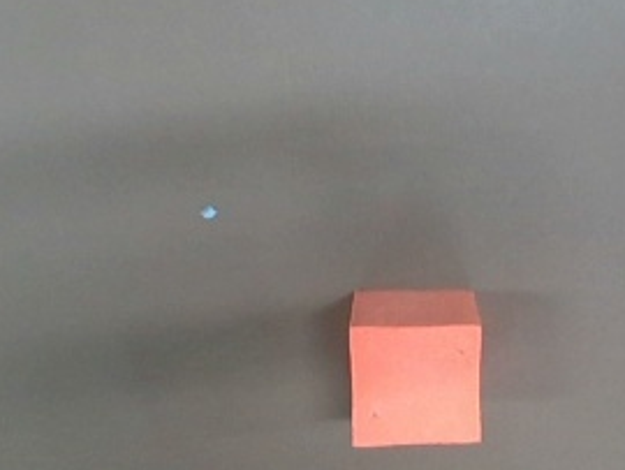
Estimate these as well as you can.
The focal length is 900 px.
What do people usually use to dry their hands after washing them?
A towel
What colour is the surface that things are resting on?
Grey
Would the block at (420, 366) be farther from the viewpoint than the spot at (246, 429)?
nope
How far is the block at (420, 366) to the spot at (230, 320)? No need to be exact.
118 mm
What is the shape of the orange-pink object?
Roughly a cube
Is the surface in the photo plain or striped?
Plain
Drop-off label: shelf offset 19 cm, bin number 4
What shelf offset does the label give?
19 cm
